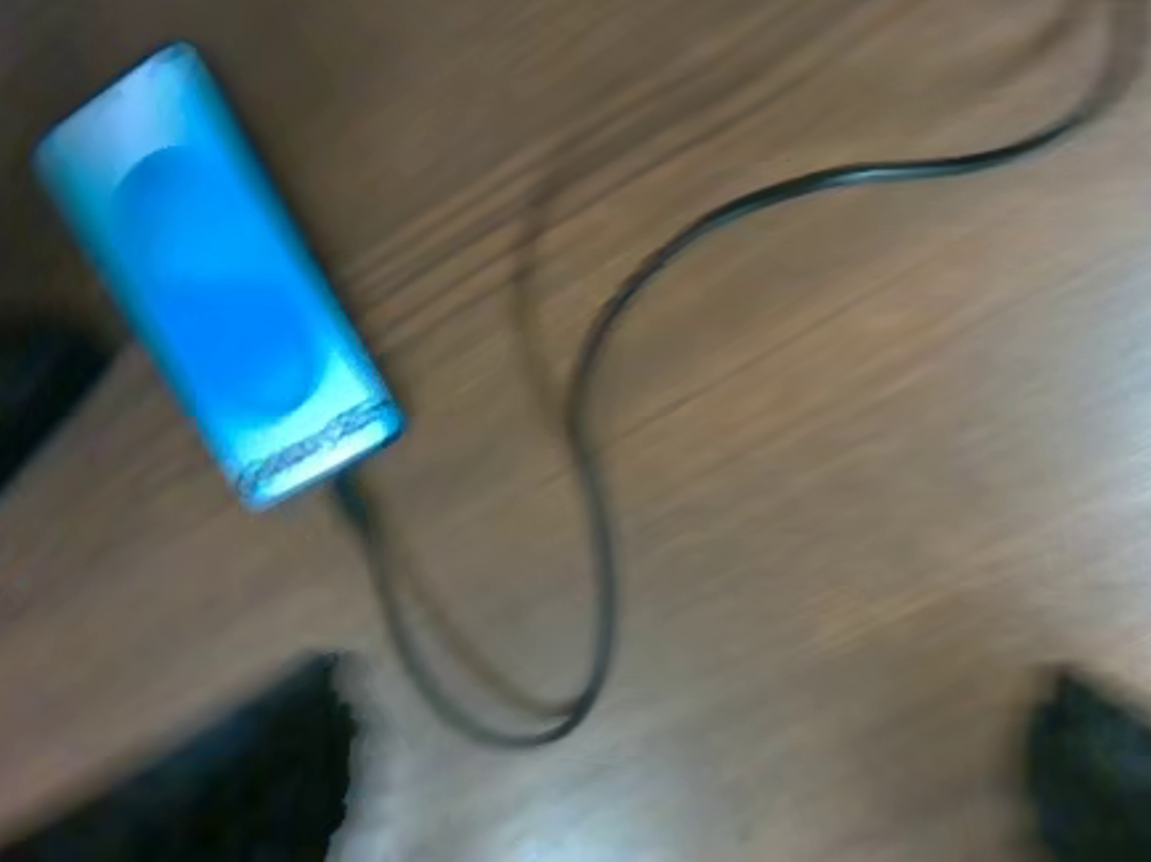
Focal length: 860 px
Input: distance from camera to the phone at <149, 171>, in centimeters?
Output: That's 30.6 centimeters.
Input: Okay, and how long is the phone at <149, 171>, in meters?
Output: I'd put the phone at <149, 171> at 0.156 meters.
